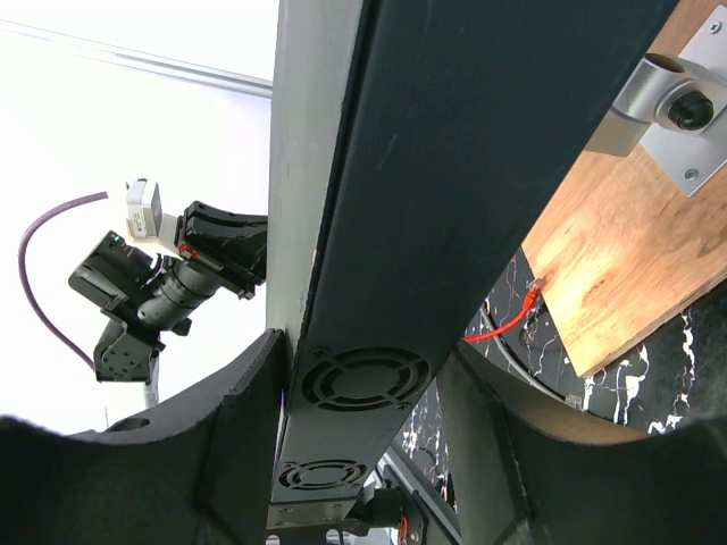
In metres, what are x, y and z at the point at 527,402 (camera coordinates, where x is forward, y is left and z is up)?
(0.084, -0.030, -0.024)

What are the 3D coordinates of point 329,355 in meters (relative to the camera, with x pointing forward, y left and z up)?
(0.113, 0.010, -0.020)

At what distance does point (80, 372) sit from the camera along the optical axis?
90.2cm

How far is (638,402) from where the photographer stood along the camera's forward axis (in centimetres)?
36.2

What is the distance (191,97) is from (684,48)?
0.869 m

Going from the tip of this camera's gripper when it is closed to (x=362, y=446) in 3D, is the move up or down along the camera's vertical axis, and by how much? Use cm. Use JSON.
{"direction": "down", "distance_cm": 4.4}

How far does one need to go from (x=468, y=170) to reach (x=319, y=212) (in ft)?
0.089

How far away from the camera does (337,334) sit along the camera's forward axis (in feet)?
0.346

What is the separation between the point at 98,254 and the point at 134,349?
111 millimetres

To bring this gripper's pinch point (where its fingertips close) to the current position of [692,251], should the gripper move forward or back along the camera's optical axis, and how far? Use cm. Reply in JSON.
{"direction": "forward", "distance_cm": 17.2}

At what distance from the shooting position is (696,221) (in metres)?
0.320

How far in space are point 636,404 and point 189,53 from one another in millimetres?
972

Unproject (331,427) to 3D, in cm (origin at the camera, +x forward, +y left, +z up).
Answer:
(14.8, 1.2, -5.0)

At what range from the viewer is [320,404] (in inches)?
5.24

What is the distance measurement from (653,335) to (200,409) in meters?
0.380

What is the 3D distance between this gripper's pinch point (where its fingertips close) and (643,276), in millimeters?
307

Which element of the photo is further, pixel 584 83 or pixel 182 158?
pixel 182 158

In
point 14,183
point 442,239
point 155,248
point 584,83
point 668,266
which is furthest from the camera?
point 14,183

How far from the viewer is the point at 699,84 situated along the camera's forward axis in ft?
0.943

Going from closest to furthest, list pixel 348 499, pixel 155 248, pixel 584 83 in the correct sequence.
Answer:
1. pixel 584 83
2. pixel 348 499
3. pixel 155 248

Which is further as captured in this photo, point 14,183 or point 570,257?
point 14,183

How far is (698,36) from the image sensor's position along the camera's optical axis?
1.089ft

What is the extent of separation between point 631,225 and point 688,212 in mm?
51

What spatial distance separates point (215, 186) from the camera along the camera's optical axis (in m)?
0.955

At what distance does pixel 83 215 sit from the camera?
0.857 m

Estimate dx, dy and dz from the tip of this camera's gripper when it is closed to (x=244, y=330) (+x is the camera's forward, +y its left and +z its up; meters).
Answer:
(0.851, 0.275, -0.101)

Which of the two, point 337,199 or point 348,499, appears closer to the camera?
point 337,199
